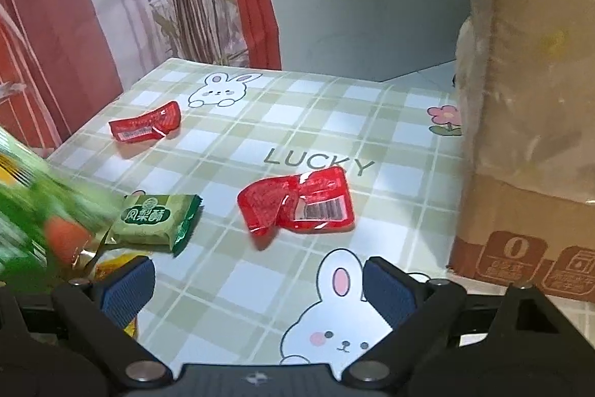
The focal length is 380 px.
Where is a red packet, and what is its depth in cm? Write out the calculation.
Position in the image: (155, 124)
Edge pixels: (113, 137), (180, 115)
Size in the image = √((180 − 113)² + (137 − 115)²) = 71 px
Physical size ≈ 7.5 cm
Depth = focal length × physical size ÷ size in the image = 380 × 7.5 ÷ 71 = 40.1 cm
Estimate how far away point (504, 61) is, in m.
0.117
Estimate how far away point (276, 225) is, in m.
0.271
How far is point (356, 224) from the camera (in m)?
0.257
